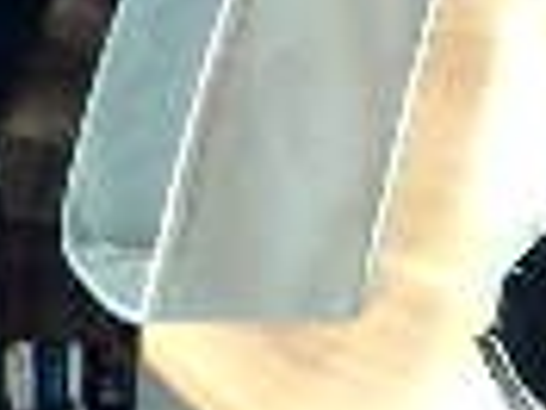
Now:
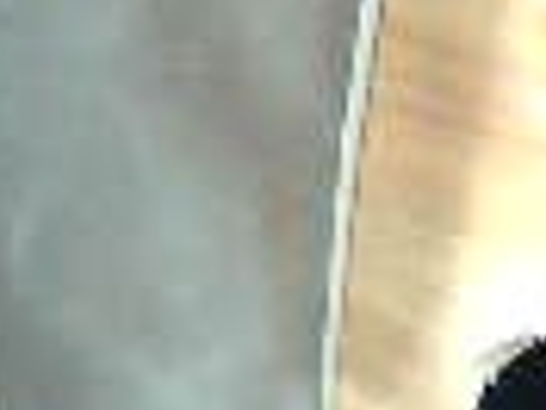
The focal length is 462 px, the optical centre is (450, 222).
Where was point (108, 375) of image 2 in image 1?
[274, 155]
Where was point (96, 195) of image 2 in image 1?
[305, 51]
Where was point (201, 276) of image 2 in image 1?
[334, 124]
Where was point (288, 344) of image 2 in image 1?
[361, 202]
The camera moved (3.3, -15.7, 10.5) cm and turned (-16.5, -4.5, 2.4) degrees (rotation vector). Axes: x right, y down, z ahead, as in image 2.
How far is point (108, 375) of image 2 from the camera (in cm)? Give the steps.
Same point in image 1: (274, 155)
Lens distortion: too large to triangulate
Depth by eye ~ 13.1 cm
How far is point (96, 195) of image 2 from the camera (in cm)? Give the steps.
Same point in image 1: (305, 51)
Lens distortion: too large to triangulate
Depth by eye ~ 11.6 cm
